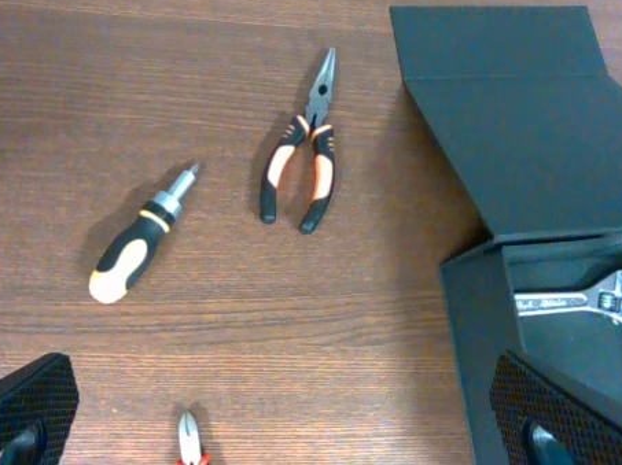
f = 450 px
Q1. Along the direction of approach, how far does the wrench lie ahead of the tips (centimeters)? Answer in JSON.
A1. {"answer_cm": 21.2}

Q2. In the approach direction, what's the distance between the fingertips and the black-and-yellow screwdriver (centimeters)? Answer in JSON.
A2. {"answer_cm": 18.2}

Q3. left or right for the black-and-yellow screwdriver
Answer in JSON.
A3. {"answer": "left"}

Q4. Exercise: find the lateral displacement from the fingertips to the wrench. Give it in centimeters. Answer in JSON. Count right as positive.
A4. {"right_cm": 24.9}

